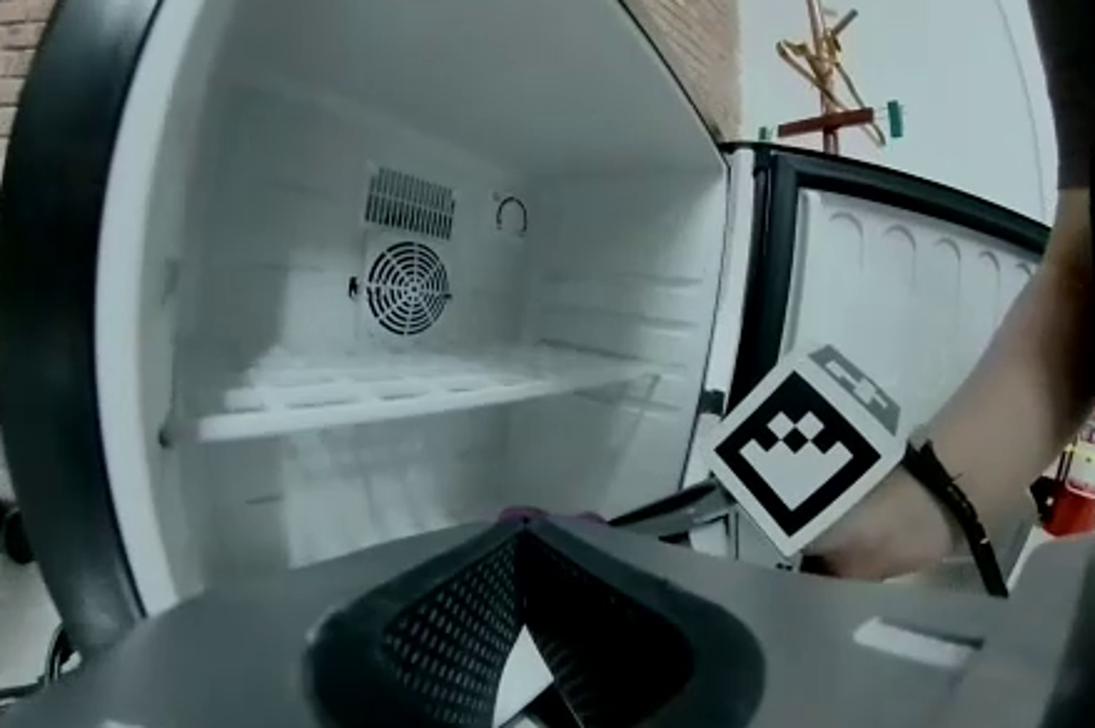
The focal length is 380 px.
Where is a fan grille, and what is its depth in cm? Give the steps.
Position in the image: (405, 287)
Edge pixels: (375, 320), (438, 256)
Span in pixels = √((438 - 375)² + (320 - 256)²) = 90 px
Actual span ≈ 8.0 cm
Distance = focal length × actual span / span in pixels = 380 × 8.0 / 90 = 33.8 cm
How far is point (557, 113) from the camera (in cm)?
26.0
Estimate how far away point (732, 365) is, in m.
0.315
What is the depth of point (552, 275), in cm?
42.7
